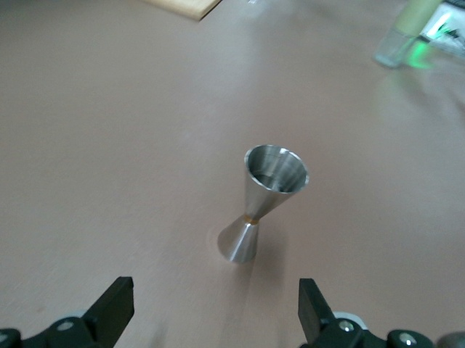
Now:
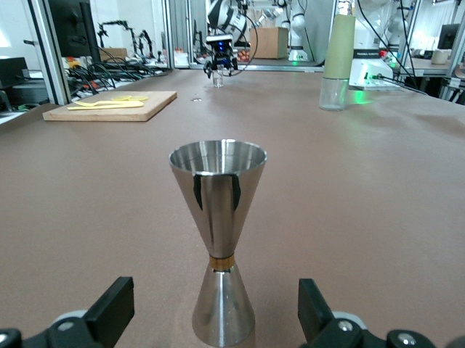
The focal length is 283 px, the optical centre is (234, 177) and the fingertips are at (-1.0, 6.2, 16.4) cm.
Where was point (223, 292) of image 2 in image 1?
[244, 235]
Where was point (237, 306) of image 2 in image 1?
[249, 242]
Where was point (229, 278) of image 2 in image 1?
[252, 229]
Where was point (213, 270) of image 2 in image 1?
[243, 221]
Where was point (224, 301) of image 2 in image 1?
[243, 240]
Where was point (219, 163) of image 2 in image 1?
[276, 164]
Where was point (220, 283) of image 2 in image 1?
[245, 229]
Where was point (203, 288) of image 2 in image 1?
[232, 226]
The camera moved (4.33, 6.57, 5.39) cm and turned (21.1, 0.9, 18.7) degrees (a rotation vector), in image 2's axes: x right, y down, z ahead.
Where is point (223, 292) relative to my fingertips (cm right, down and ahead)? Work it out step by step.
Match in image 1: (244, 235)
Lens distortion: small
Corrected for the turn = (244, 235) rotated by (-21.1, -0.9, -18.7) degrees = (281, 349)
Disparity in x = 281 − 223 = 58 px
Pixels from centre = 281 − 234 = 47 px
Depth = (focal length × move right − pixels from centre × move ahead) / disparity = (283 × 4.33 − 47 × 5.39) / 58 = (1225.39 − 253.33) / 58 = 972.06 / 58 = 16.8 cm
Right of the camera = (x − centre x) × depth / focal length = (223 − 234) × 16.8 / 283 = -0.7 cm
Down from the camera = (y − centre y) × depth / focal length = (292 − 177) × 16.8 / 283 = 6.8 cm
From the fingertips = (right, down, depth) − fingertips = (-0.7, 6.8, 16.8) − (-1.0, 6.2, 16.4) = (0.3, 0.6, 0.4) cm
If I closed now, would that point be between the fingertips? yes
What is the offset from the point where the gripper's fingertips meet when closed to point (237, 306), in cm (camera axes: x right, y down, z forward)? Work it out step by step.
Match in image 1: (249, 242)
Lens distortion: small
Corrected for the turn = (249, 242) rotated by (-21.1, -0.9, -18.7) degrees = (289, 356)
Disparity in x = 289 − 237 = 52 px
Pixels from centre = 289 − 234 = 55 px
Depth = (focal length × move right − pixels from centre × move ahead) / disparity = (283 × 4.33 − 55 × 5.39) / 52 = (1225.39 − 296.45) / 52 = 928.94 / 52 = 17.9 cm
Right of the camera = (x − centre x) × depth / focal length = (237 − 234) × 17.9 / 283 = 0.2 cm
Down from the camera = (y − centre y) × depth / focal length = (306 − 177) × 17.9 / 283 = 8.2 cm
From the fingertips = (right, down, depth) − fingertips = (0.2, 8.2, 17.9) − (-1.0, 6.2, 16.4) = (1.2, 2.0, 1.5) cm
If I closed now, would that point be between the fingertips? no
